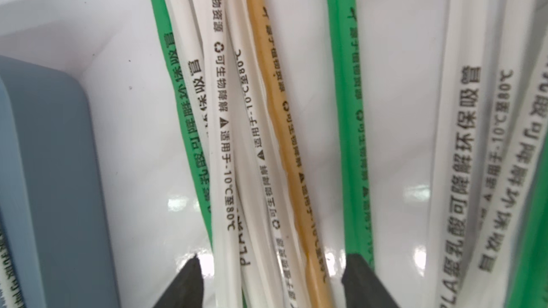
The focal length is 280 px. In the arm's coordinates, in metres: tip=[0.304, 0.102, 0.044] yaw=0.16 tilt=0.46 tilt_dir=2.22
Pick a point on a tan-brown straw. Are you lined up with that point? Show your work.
Tan-brown straw: pixel (270, 72)
Where the gripper would land: (291, 240)
Offset right in the image ≈ -0.009 m
Offset up in the image ≈ 0.069 m
Image right, in the arm's axes = (cos(yaw), sin(yaw)) = (cos(0.16), sin(0.16)) = (0.987, 0.159)
Image up, in the arm's axes = (-sin(yaw), cos(yaw)) = (-0.159, 0.987)
Move = offset right * image right + offset up * image up = -0.009 * (0.987, 0.159) + 0.069 * (-0.159, 0.987) = (-0.020, 0.067) m
New position = tip + move = (0.304, 0.102) + (-0.020, 0.067) = (0.284, 0.169) m
Distance to move = sqrt((-0.020)^2 + 0.067^2) = 0.070 m
Lined up (within 0.02 m)? 0.070 >= 0.02, so no
